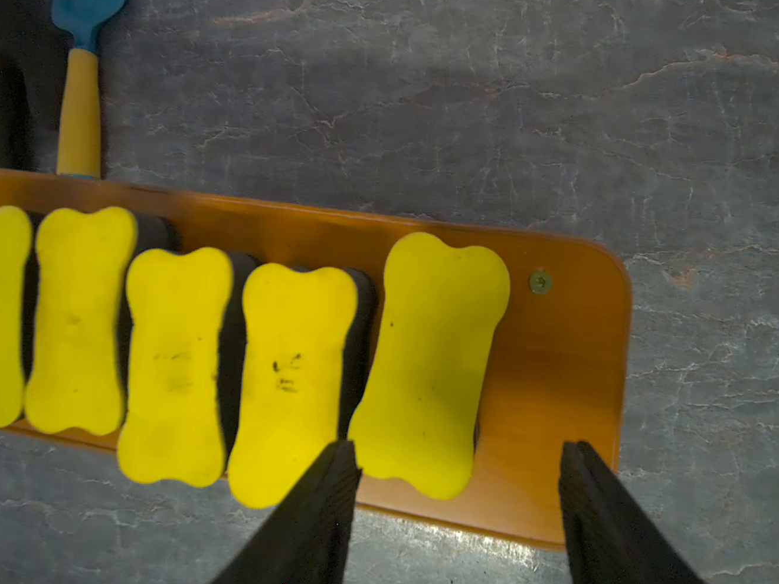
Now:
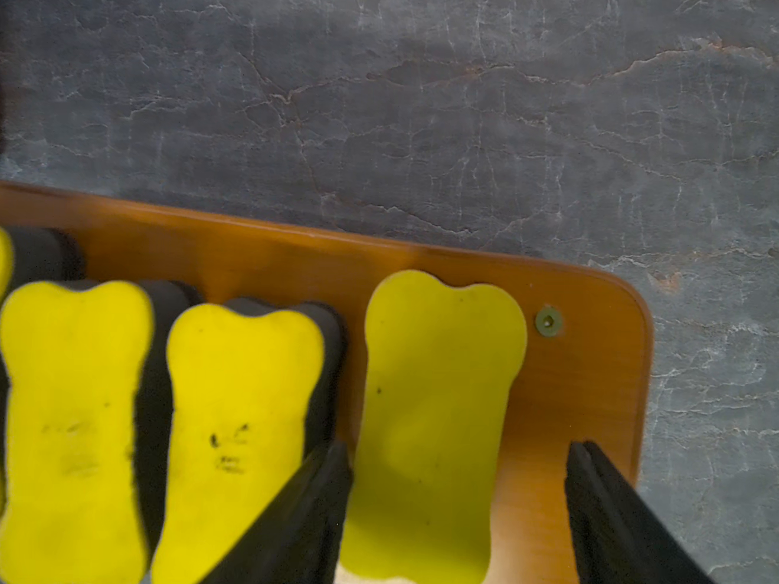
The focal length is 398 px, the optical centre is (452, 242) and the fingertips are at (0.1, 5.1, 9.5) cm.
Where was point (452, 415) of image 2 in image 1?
[451, 347]
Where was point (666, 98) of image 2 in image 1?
[674, 106]
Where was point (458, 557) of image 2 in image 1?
[447, 464]
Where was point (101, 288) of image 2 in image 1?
[197, 252]
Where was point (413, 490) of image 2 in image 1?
[413, 406]
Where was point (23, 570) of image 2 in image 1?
[137, 465]
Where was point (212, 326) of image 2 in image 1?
[276, 279]
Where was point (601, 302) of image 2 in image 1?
[586, 266]
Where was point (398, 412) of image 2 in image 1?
[405, 343]
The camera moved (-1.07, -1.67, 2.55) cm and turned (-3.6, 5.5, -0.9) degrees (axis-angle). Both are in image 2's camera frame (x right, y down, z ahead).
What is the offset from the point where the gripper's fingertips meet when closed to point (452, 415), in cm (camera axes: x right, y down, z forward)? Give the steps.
Match in image 1: (451, 347)
Lens distortion: small
Without the rotation = (451, 347) rotated by (3.6, -5.5, 0.9) degrees = (412, 321)
Shift in y = 321 − 415 = -94 px
Pixels from centre = 321 − 242 = 79 px
Depth = (focal length × move down − pixels from centre × move ahead) ÷ shift = (398 × (-1.67) − 79 × 2.55) ÷ (-94) = (-664.66 − 201.45) ÷ (-94) = -866.11 ÷ (-94) = 9.2 cm
Right of the camera ≈ 0.0 cm
Down from the camera ≈ 3.7 cm
From the fingertips = (right, down, depth) − fingertips = (0.0, 3.7, 9.2) − (0.1, 5.1, 9.5) = (-0.1, -1.4, -0.3) cm
Between the fingers? maybe
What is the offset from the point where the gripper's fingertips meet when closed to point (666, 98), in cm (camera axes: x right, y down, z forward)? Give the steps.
Match in image 1: (674, 106)
Lens distortion: small
Without the rotation = (674, 106) rotated by (3.6, -5.5, 0.9) degrees = (633, 88)
Shift in x = 633 − 666 = -33 px
Pixels from centre = 633 − 452 = 181 px
Depth = (focal length × move right − pixels from centre × move ahead) ÷ shift = (398 × (-1.07) − 181 × 2.55) ÷ (-33) = (-425.86 − 461.55) ÷ (-33) = -887.41 ÷ (-33) = 26.9 cm
Right of the camera ≈ 14.4 cm
Down from the camera ≈ -9.1 cm
From the fingertips = (right, down, depth) − fingertips = (14.4, -9.1, 26.9) − (0.1, 5.1, 9.5) = (14.3, -14.2, 17.4) cm
Between the fingers? no
